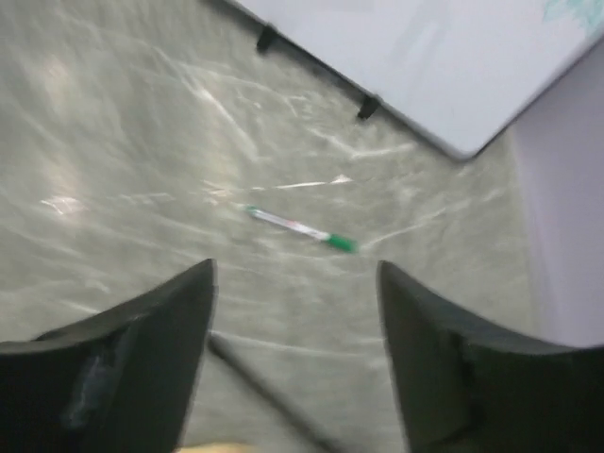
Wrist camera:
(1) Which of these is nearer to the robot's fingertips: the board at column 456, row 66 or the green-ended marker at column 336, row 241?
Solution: closer: the green-ended marker
